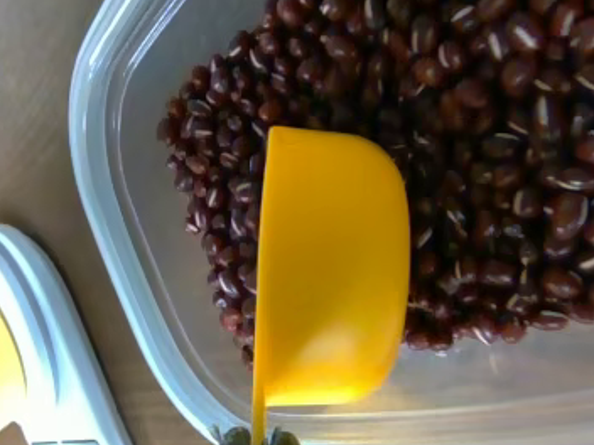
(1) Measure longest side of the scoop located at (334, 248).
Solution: roughly 5.4 centimetres
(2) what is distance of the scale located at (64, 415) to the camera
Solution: roughly 36.5 centimetres
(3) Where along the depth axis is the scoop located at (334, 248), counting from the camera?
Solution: roughly 10.2 centimetres
